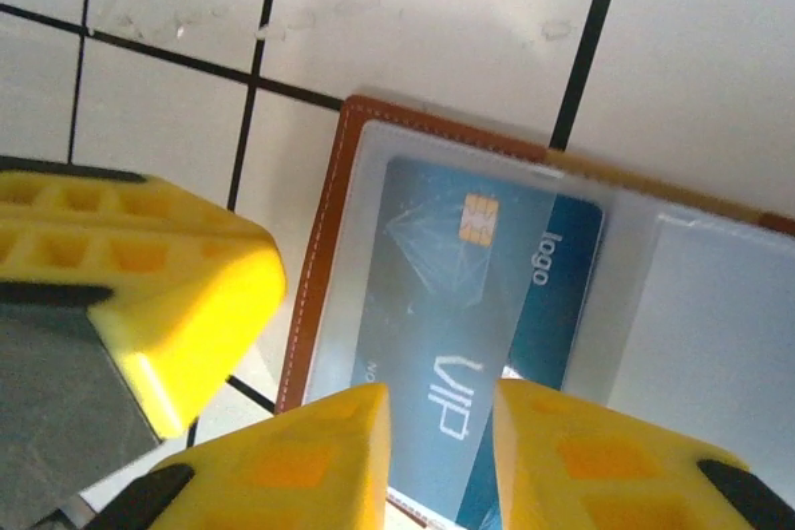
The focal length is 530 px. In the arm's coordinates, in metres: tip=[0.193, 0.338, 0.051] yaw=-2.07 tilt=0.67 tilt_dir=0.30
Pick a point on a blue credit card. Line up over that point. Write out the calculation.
Blue credit card: pixel (479, 268)
Going straight down, the gripper lands at: (507, 362)
Offset right in the picture: about -0.007 m
Offset up in the picture: about 0.020 m
Picture right, in the arm's axes = (cos(yaw), sin(yaw)) = (cos(-2.07), sin(-2.07)) = (-0.479, -0.878)
Picture up, in the arm's axes = (-sin(yaw), cos(yaw)) = (0.878, -0.479)
Move = offset right * picture right + offset up * picture up = -0.007 * (-0.479, -0.878) + 0.020 * (0.878, -0.479) = (0.021, -0.003) m
New position = tip + move = (0.193, 0.338) + (0.021, -0.003) = (0.214, 0.335) m
Distance to move = sqrt(0.021^2 + (-0.003)^2) = 0.021 m
Lined up before moving (within 0.02 m)? 0.021 >= 0.02, so no
